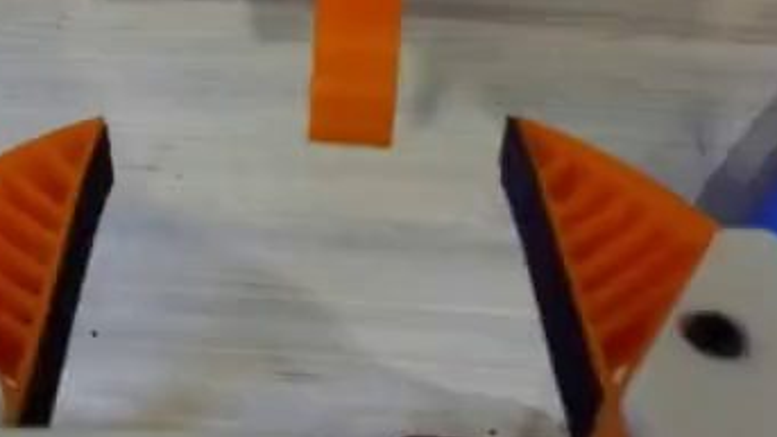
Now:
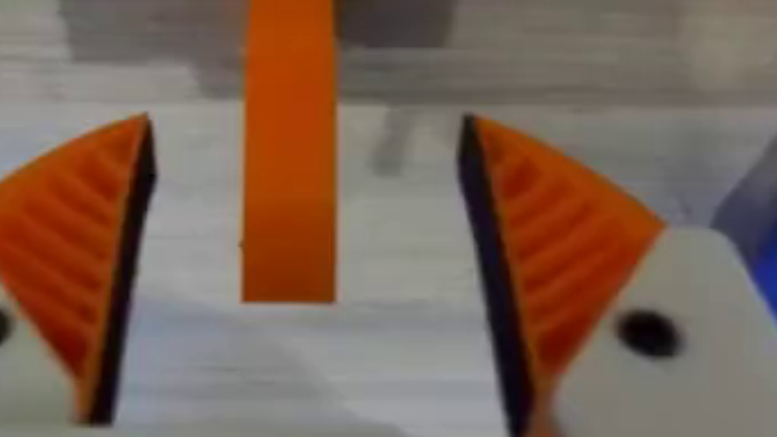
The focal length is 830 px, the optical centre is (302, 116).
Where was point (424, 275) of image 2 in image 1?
[450, 197]
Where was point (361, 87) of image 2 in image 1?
[413, 0]
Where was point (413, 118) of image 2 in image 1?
[455, 34]
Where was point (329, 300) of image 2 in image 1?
[387, 139]
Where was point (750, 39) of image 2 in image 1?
out of view
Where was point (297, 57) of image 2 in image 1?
out of view
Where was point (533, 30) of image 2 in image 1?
out of view
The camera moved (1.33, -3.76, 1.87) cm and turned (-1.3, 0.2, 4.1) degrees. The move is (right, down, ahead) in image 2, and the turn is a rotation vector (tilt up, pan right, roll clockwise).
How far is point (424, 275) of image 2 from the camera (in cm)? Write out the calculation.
In image 1: (450, 197)
Lens distortion: small
Corrected for the turn = (450, 197) rotated by (1.3, -0.2, -4.1) degrees = (451, 167)
Shift in y = 167 - 275 = -108 px
Pixels from centre = 167 - 116 = 51 px
Depth = (focal length × move down - pixels from centre × move ahead) / shift = (830 × (-3.76) - 51 × 1.87) / (-108) = (-3120.8 - 95.37) / (-108) = -3216.17 / (-108) = 29.8 cm
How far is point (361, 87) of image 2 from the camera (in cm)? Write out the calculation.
In image 1: (413, 0)
Lens distortion: small
Corrected for the turn = (413, 0) rotated by (1.3, -0.2, -4.1) degrees = (401, -27)
Shift in y = -27 - 87 = -114 px
Pixels from centre = -27 - 116 = -143 px
Depth = (focal length × move down - pixels from centre × move ahead) / shift = (830 × (-3.76) - (-143) × 1.87) / (-114) = (-3120.8 - (-267.41)) / (-114) = -2853.39 / (-114) = 25.0 cm
